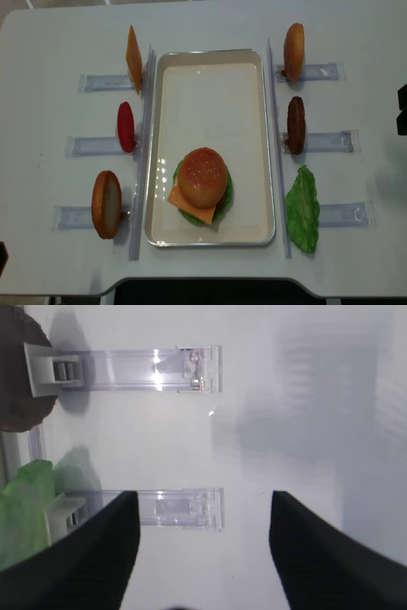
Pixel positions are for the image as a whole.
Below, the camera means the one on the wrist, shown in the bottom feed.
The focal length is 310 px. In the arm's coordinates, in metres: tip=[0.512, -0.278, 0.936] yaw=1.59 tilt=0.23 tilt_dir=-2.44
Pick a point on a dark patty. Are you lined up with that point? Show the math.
Dark patty: at (19, 375)
Where the gripper would land: (228, 442)
Error right in the picture ≈ -0.143 m
Error up in the picture ≈ 0.053 m
Picture right, in the arm's axes = (cos(yaw), sin(yaw)) = (cos(1.59), sin(1.59)) = (-0.019, 1.000)
Picture up, in the arm's axes = (-sin(yaw), cos(yaw)) = (-1.000, -0.019)
Move = error right × picture right + error up × picture up = -0.143 × (-0.019, 1.000) + 0.053 × (-1.000, -0.019) = (-0.050, -0.144) m
Goal = tip + move = (0.512, -0.278) + (-0.050, -0.144) = (0.462, -0.422) m
Length of the move = √((-0.050)² + (-0.144)²) = 0.152 m
Lined up (within 0.02 m)? 0.152 ≥ 0.02, so no
